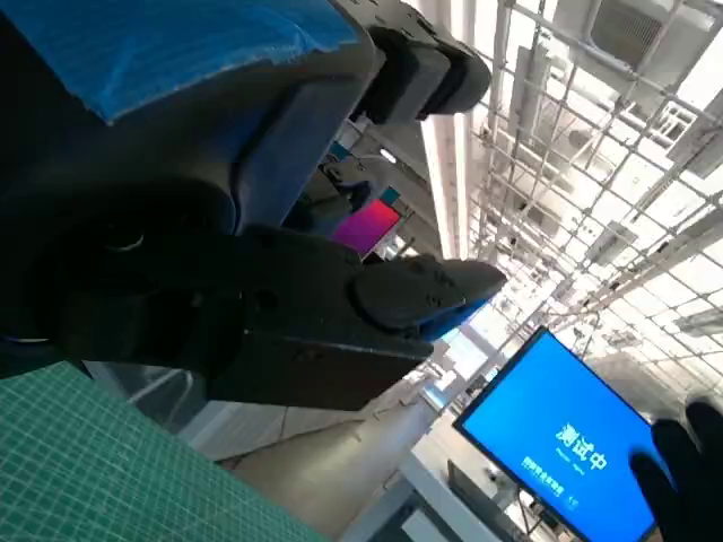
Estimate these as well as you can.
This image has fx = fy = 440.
What's the depth to pixel (31, 526)?
(A) 116 mm
(B) 247 mm
(C) 54 mm
-> (B)
From where the camera sits, does pixel (537, 286) lie nearer than pixel (319, 478)?
(A) Yes
(B) No
-> (B)
How much farther into the scene does pixel (674, 166) lie than pixel (142, 484)?
(A) 3925 mm
(B) 1444 mm
(C) 2380 mm
-> (C)
Pixel (590, 455) is how far from the camera?
(A) 6460 mm
(B) 1073 mm
(C) 1951 mm
(D) 3550 mm
-> (B)
Can you tell how far pixel (585, 496) is from the camera?
(A) 1069 mm
(B) 1606 mm
-> (A)
